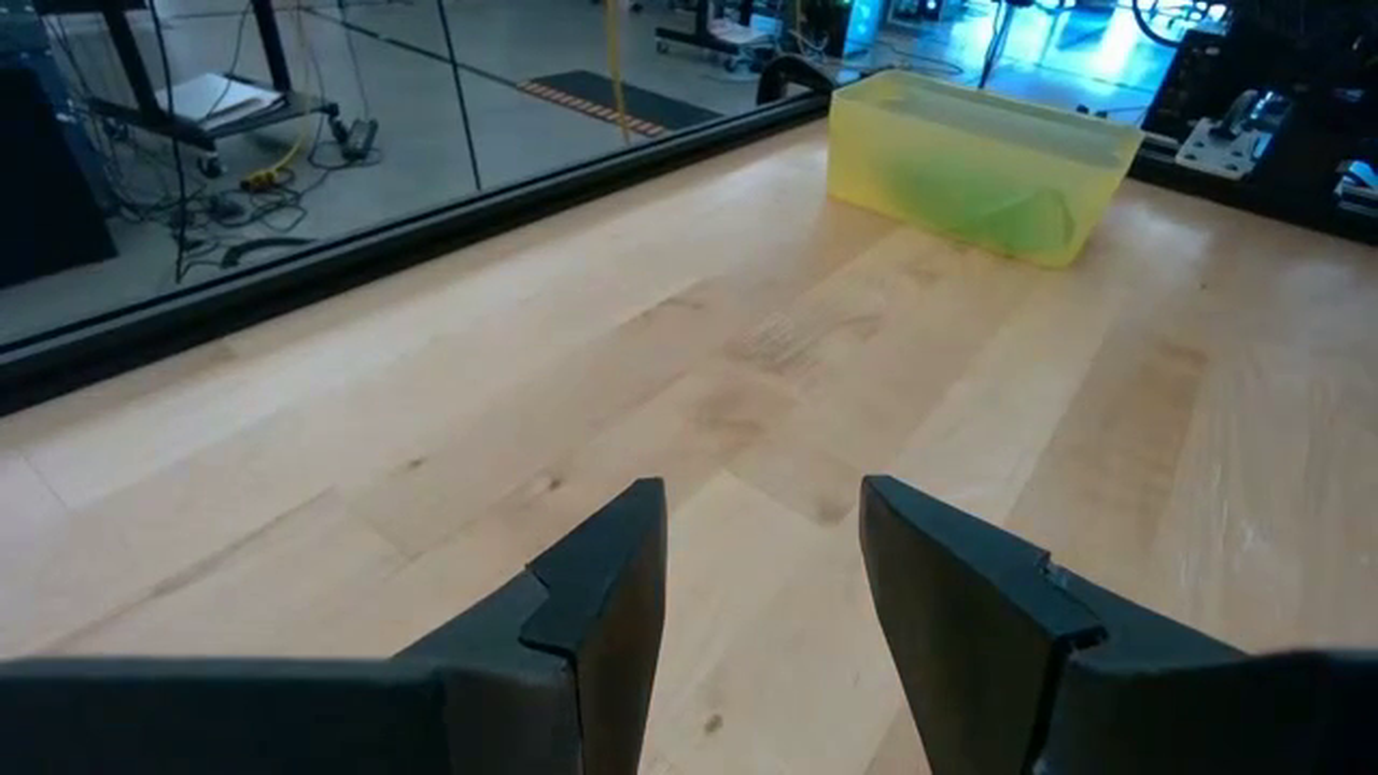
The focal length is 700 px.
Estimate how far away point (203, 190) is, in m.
2.28
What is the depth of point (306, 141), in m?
2.64
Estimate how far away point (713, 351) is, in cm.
32.5
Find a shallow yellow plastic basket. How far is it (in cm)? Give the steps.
Location: (982, 164)
Opposite edges: (829, 131), (1107, 201)
Size in pixels = √((1107 − 829)² + (201 − 131)²) = 287 px
Actual size ≈ 17.3 cm
Depth = focal length × actual size / size in pixels = 700 × 17.3 / 287 = 42.2 cm
